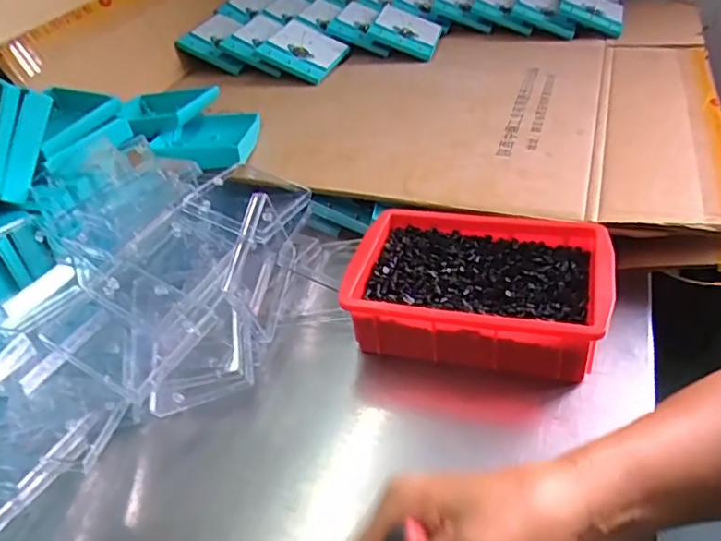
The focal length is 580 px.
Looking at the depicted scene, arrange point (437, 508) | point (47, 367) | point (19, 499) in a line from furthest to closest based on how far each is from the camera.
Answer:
point (47, 367) > point (19, 499) > point (437, 508)

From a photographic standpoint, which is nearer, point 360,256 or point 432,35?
point 360,256

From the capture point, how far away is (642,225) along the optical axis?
486mm

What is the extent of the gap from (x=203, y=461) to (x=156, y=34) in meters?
0.614

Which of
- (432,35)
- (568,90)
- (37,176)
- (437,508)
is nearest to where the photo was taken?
(437,508)

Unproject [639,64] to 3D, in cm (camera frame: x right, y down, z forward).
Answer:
(37.4, -27.6, 76.5)

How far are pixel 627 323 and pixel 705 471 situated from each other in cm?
18.8

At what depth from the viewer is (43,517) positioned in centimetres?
41.1

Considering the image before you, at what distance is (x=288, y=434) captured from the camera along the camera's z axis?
0.436 m

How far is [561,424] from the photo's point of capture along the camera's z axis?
40.8cm

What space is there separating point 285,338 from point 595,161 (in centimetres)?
35.3

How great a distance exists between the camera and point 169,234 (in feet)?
1.676

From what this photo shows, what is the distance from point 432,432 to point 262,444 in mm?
126

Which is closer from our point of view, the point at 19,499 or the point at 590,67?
the point at 19,499

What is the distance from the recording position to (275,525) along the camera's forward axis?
1.242 feet

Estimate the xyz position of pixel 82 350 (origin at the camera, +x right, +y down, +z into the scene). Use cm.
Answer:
(-23.0, 6.6, 49.1)

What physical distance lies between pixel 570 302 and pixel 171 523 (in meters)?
0.328

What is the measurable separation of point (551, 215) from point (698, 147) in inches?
7.51

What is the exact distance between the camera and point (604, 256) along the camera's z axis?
445 millimetres

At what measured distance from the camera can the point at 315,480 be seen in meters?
0.400

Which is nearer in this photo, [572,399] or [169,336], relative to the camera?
[572,399]

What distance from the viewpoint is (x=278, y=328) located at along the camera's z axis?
51.6cm

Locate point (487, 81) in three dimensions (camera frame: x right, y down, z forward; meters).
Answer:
(0.169, -0.250, 0.762)
